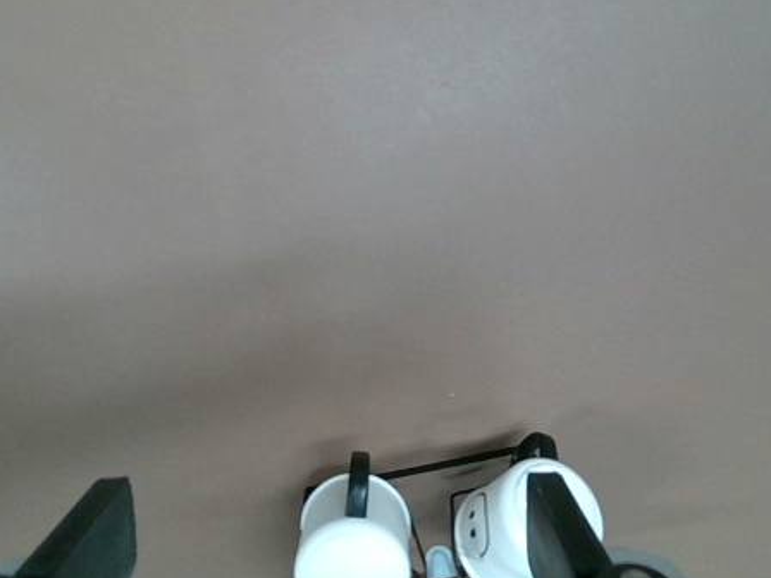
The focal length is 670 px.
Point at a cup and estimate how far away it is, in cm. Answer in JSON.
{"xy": [355, 523], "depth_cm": 50.2}
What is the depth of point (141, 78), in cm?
58.1
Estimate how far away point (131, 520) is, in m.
0.15
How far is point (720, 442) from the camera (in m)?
0.64
